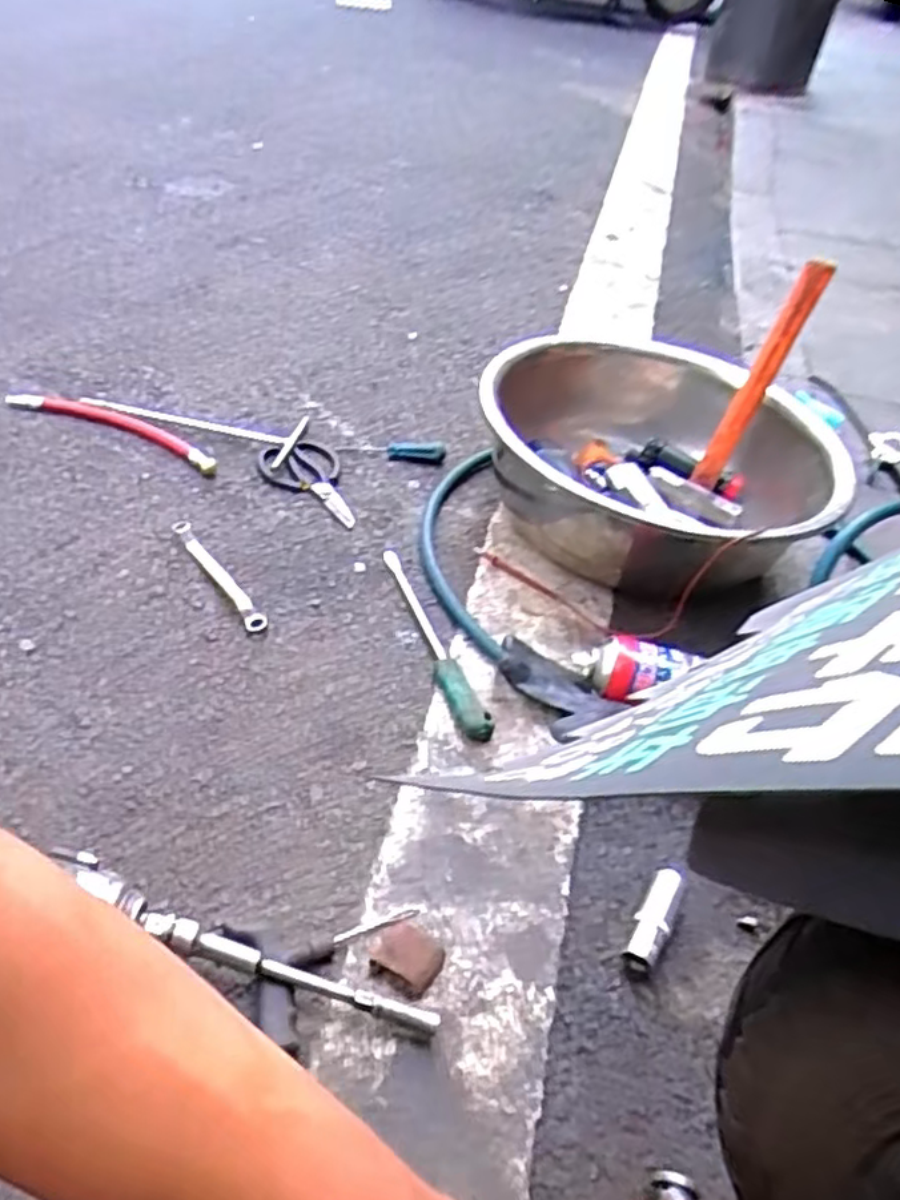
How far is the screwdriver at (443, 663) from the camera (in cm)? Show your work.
Edges: (382, 553), (490, 739)
Actual size across the view ≈ 21.8 cm
Apparent size = √((490 - 382)² + (739 - 553)²) = 215 px
Focal length ≈ 840 px
Distance from the camera = focal length · actual size / apparent size = 840 · 21.8 / 215 = 85.2 cm
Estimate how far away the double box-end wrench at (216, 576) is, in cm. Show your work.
Edges: (179, 522), (262, 633)
Actual size across the view ≈ 15.1 cm
Apparent size = √((262 - 179)² + (633 - 522)²) = 139 px
Distance from the camera = focal length · actual size / apparent size = 840 · 15.1 / 139 = 91.3 cm
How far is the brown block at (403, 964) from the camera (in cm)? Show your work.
Edges: (378, 936), (438, 975)
Actual size across the view ≈ 5.2 cm
Apparent size = √((438 - 378)² + (975 - 936)²) = 72 px
Distance from the camera = focal length · actual size / apparent size = 840 · 5.2 / 72 = 60.7 cm
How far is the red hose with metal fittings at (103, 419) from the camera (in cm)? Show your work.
Edges: (9, 394), (217, 467)
Actual size across the view ≈ 29.2 cm
Apparent size = √((217 - 9)² + (467 - 394)²) = 220 px
Distance from the camera = focal length · actual size / apparent size = 840 · 29.2 / 220 = 111.5 cm
